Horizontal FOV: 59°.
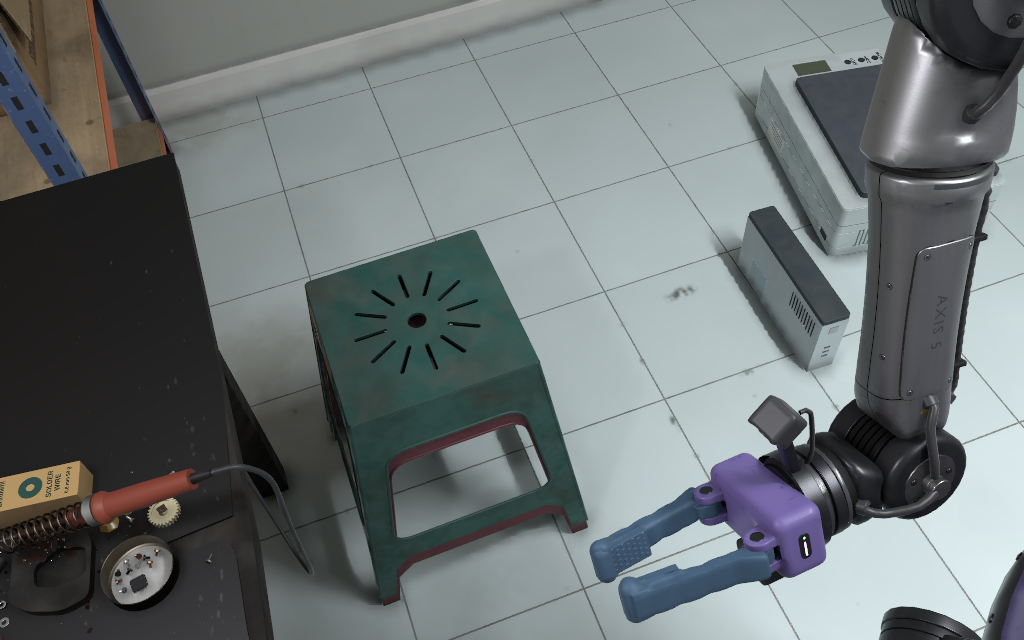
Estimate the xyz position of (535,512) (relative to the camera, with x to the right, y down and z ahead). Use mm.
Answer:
(39, 323, 1509)

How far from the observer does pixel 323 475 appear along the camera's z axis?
1.70m

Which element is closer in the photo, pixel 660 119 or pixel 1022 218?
pixel 1022 218

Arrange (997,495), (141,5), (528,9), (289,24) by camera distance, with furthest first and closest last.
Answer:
1. (528,9)
2. (289,24)
3. (141,5)
4. (997,495)

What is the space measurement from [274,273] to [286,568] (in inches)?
27.73

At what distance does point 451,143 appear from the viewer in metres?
2.25

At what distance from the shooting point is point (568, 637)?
1489 mm

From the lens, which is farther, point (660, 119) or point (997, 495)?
point (660, 119)

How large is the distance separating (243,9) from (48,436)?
161.2 centimetres

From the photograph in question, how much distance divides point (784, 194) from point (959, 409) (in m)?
0.63

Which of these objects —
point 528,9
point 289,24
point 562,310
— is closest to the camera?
point 562,310

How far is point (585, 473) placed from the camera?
1.67m

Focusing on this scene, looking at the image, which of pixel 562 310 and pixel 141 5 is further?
pixel 141 5

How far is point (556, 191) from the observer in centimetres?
212.2

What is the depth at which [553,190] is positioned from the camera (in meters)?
2.12

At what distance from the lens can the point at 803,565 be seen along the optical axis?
1.884ft

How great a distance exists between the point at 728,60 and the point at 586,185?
1.961 feet

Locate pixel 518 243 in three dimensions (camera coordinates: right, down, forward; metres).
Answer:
(0.015, -0.173, 2.029)

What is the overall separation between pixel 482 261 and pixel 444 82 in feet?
3.86

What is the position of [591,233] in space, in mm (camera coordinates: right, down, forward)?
(180, -196, 2034)

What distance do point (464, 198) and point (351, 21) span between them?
63.0 centimetres

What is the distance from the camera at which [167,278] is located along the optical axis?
101.8cm

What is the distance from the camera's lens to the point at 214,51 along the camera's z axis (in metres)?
2.28
